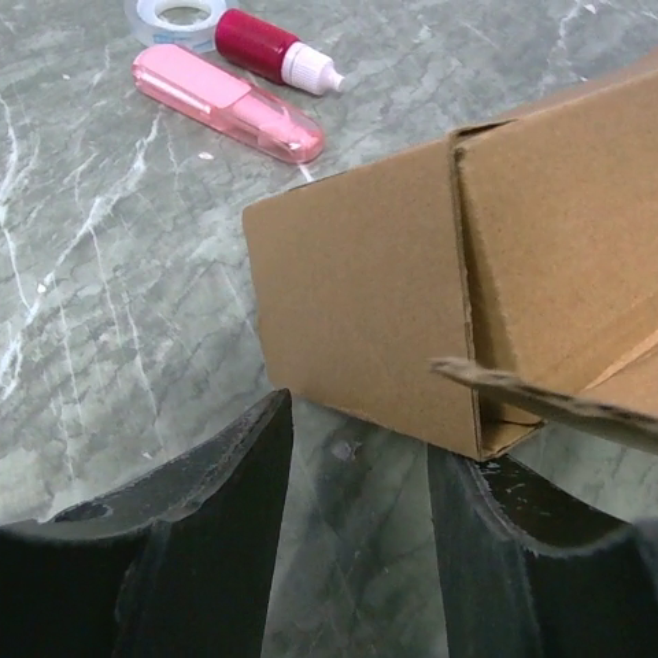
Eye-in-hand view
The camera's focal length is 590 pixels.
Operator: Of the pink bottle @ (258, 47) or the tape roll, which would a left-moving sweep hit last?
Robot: The tape roll
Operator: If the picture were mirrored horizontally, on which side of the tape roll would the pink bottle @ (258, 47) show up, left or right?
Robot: Left
